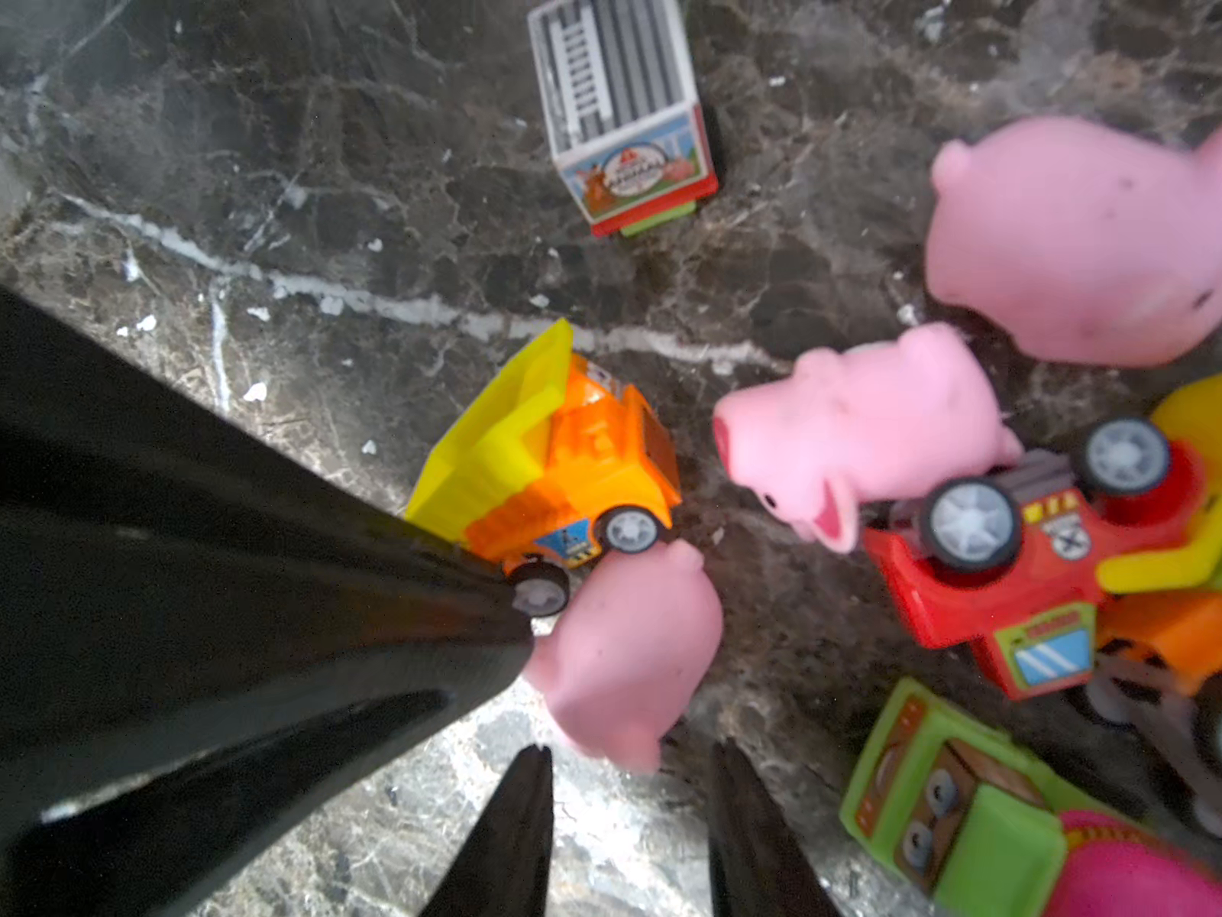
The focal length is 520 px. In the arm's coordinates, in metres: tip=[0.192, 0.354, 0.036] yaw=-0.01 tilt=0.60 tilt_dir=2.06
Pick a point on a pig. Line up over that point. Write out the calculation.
Pig: at (623, 646)
Spot straight below the gripper: (625, 763)
Gap right in the image ≈ 0.000 m
Gap up in the image ≈ 0.020 m
Image right, in the arm's axes = (cos(yaw), sin(yaw)) = (cos(-0.01), sin(-0.01)) = (1.000, -0.010)
Image up, in the arm's axes = (-sin(yaw), cos(yaw)) = (0.010, 1.000)
Move = gap right · image right + gap up · image up = 0.000 · (1.000, -0.010) + 0.020 · (0.010, 1.000) = (0.000, 0.020) m
New position = tip + move = (0.192, 0.354) + (0.000, 0.020) = (0.192, 0.374) m
Length of the move = √(0.000² + 0.020²) = 0.02000 m
Lined up already (within 0.02 m)? 0.02000 ≥ 0.02, so no
